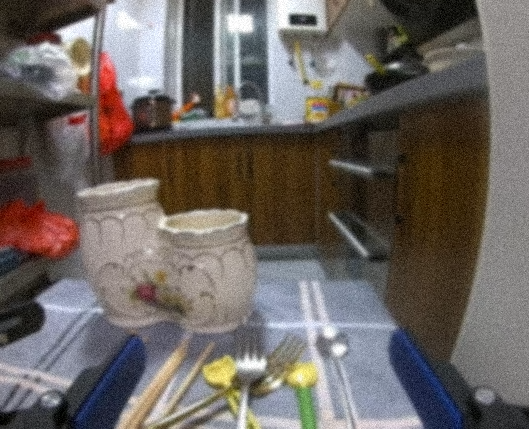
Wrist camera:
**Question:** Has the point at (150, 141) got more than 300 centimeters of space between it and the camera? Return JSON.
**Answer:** {"answer": false}

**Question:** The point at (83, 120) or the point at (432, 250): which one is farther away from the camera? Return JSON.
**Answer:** {"answer": "point at (83, 120)"}

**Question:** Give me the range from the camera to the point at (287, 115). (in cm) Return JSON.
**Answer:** {"answer_cm": 210.3}

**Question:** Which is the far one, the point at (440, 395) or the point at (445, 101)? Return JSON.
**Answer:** {"answer": "point at (445, 101)"}

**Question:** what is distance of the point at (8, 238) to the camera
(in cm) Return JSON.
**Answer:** {"answer_cm": 51.8}

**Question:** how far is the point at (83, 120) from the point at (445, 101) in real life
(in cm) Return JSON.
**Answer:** {"answer_cm": 113.9}

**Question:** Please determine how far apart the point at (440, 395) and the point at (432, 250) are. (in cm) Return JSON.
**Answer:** {"answer_cm": 47.0}

